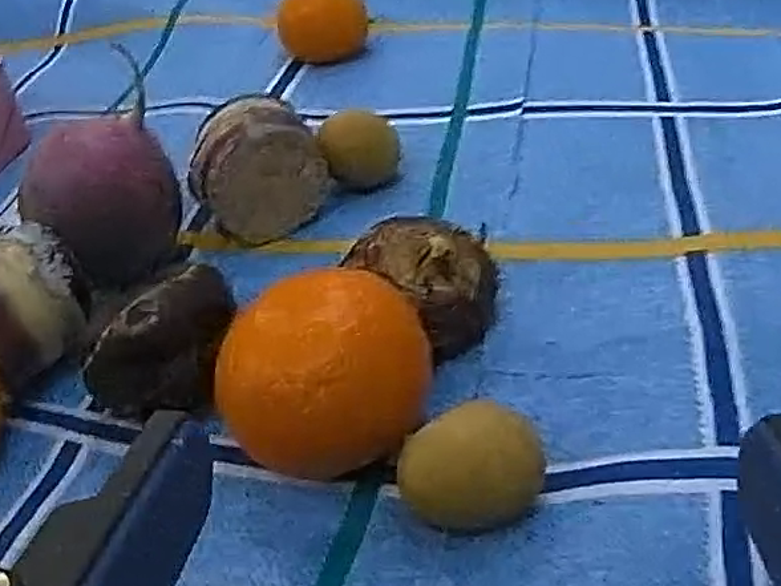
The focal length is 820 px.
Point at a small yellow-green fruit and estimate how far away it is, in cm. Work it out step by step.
Pixel: (473, 463)
Endpoints: (410, 513), (535, 430)
Apparent span = sqrt((535 - 410)^2 + (513 - 430)^2) = 150 px
Actual span ≈ 3.0 cm
Depth = focal length * actual span / apparent span = 820 * 3.0 / 150 = 16.4 cm
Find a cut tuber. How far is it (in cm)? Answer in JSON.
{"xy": [260, 170], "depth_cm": 23.5}
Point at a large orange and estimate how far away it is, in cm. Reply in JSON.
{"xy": [323, 374], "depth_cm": 15.6}
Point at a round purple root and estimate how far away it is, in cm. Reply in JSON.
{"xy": [101, 194], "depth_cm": 21.3}
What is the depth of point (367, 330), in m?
0.162
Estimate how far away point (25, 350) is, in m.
0.189
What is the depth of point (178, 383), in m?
0.176
